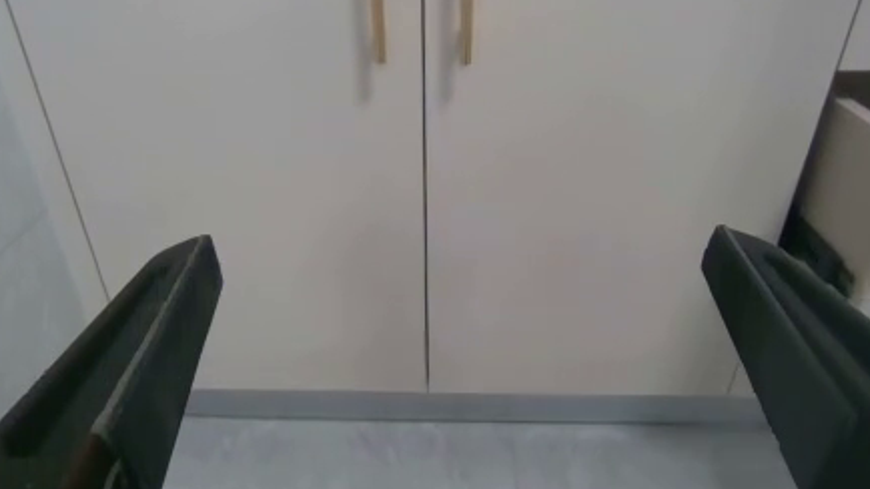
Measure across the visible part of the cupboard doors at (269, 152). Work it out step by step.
True size ≈ 38.9 cm
Endpoints: (59, 152), (421, 152)
Size in the image = 421 − 59 = 362 px
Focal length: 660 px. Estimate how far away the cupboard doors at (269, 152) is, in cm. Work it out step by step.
Depth = focal length × true size ÷ size in the image = 660 × 38.9 ÷ 362 = 70.9 cm
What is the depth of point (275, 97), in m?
0.665
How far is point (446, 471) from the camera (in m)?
0.933
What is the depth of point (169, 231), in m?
0.758
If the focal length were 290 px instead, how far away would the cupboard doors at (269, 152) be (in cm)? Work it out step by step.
Depth = focal length × true size ÷ size in the image = 290 × 38.9 ÷ 362 = 31.2 cm
